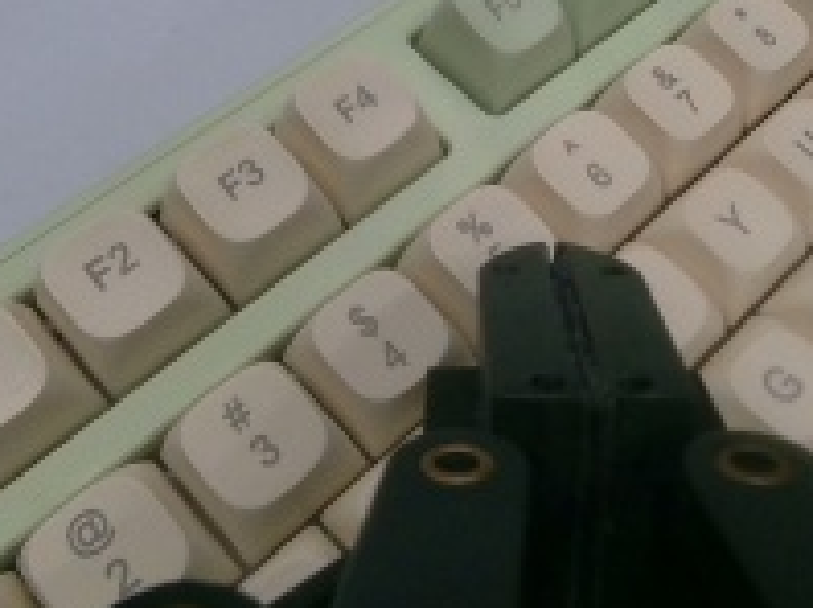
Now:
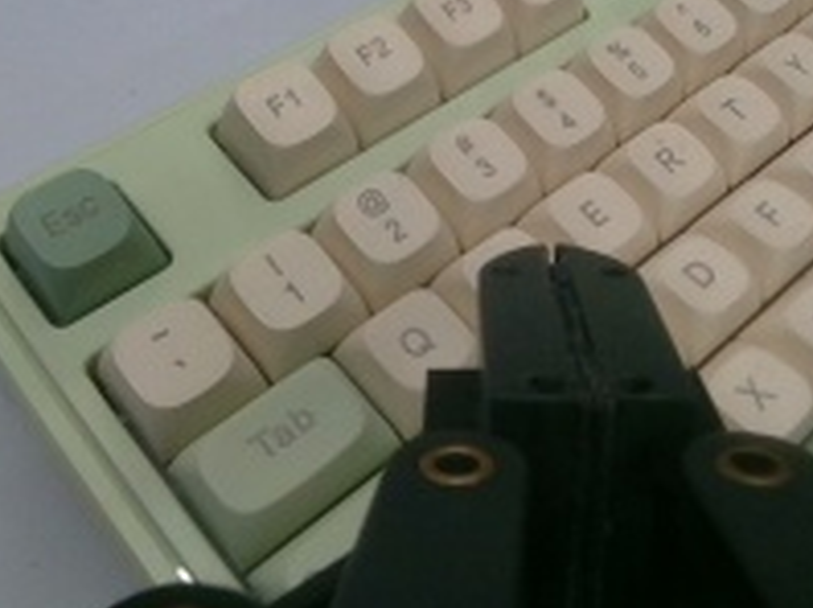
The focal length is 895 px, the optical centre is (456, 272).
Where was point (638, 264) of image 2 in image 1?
hidden
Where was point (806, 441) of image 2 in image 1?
out of view
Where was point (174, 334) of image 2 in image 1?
out of view
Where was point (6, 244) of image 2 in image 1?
out of view
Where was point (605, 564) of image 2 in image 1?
on the gripper
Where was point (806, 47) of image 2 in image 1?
[748, 189]
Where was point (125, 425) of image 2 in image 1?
out of view
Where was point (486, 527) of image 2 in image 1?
on the gripper
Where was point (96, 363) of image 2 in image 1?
out of view
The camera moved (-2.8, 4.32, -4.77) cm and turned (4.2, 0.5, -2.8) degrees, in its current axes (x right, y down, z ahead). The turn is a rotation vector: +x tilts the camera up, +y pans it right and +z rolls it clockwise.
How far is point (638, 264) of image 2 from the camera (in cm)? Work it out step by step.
Match in image 1: hidden, so can't triangulate
Depth ~ 14.8 cm
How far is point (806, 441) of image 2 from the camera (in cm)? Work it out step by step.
Match in image 1: out of view, so can't triangulate
Depth ~ 13.1 cm
